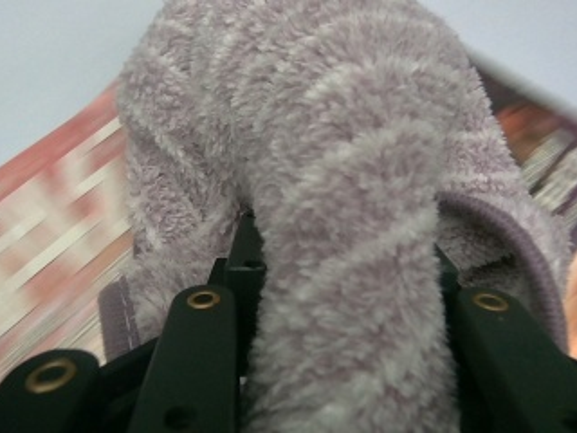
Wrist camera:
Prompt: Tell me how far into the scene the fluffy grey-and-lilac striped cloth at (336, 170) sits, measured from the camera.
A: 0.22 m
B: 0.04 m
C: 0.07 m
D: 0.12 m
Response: C

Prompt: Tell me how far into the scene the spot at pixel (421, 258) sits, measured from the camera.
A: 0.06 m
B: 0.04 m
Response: A

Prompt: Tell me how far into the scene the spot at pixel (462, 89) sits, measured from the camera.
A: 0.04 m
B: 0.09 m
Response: B

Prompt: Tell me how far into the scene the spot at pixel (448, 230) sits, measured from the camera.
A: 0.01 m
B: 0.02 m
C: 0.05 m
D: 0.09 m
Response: D

